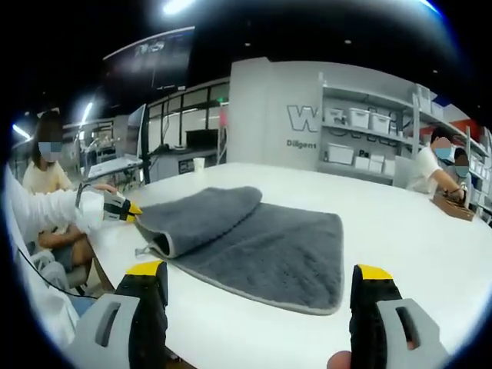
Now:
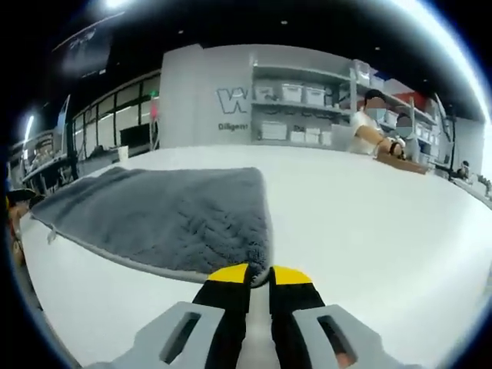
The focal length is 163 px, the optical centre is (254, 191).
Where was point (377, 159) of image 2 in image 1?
[432, 201]
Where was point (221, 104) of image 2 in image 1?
[291, 120]
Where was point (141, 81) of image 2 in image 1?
[209, 86]
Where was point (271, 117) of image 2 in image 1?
[339, 139]
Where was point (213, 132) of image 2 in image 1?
[281, 147]
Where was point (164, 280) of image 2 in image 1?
[287, 313]
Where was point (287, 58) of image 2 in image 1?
[353, 78]
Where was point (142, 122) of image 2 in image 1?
[210, 127]
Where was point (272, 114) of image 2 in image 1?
[339, 137]
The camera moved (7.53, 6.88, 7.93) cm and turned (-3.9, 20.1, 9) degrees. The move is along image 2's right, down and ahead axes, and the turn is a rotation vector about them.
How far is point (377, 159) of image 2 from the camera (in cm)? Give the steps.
Match in image 1: (432, 201)
Lens distortion: too large to triangulate
Estimated depth ≈ 85.9 cm
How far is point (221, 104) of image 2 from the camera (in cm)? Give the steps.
Match in image 1: (291, 120)
Lens distortion: too large to triangulate
Estimated depth ≈ 246.9 cm
